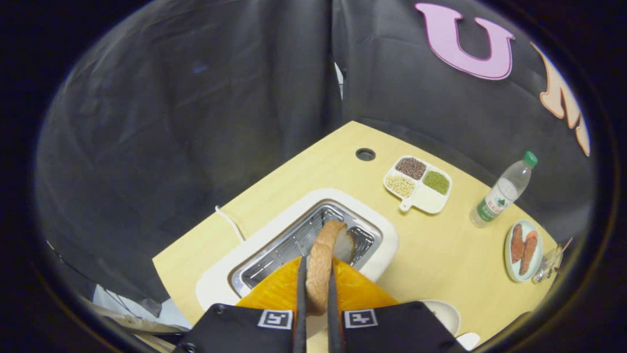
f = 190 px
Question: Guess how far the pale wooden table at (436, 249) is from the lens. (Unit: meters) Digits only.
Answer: 0.292

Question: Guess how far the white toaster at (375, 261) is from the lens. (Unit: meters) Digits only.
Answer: 0.147

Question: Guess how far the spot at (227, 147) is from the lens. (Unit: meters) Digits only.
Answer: 0.593

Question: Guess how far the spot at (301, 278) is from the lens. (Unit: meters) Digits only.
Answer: 0.102

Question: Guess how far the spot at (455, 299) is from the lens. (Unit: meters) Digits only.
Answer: 0.202

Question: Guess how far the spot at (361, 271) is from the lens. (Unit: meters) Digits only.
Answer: 0.141

